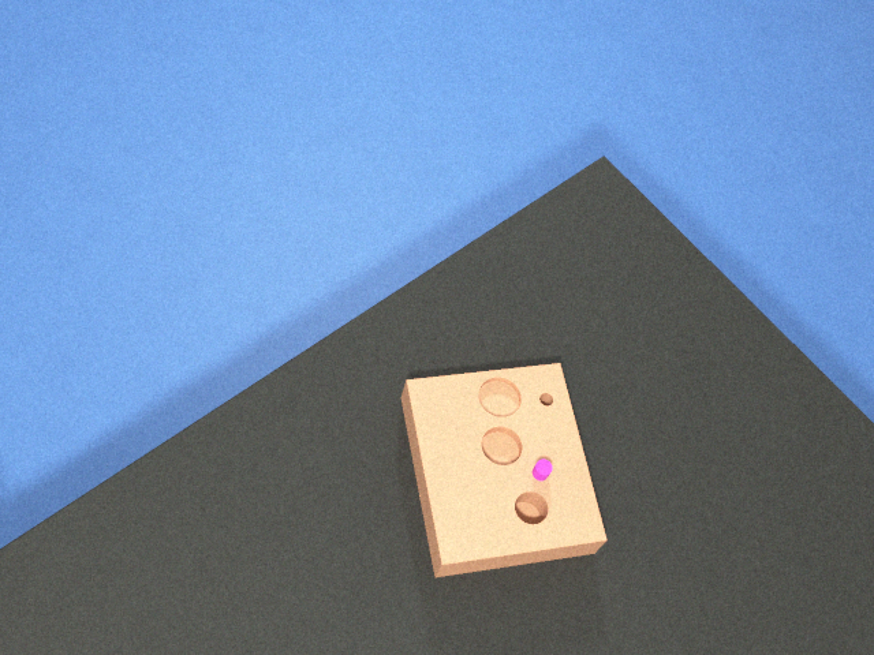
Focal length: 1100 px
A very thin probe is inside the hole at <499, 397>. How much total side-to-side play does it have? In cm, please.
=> 4cm.
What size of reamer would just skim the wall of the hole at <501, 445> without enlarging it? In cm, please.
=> 3cm.
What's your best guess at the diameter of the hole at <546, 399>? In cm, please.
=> 1cm.
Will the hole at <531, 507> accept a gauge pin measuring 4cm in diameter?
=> No.
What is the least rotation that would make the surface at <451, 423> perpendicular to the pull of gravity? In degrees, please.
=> 0°.
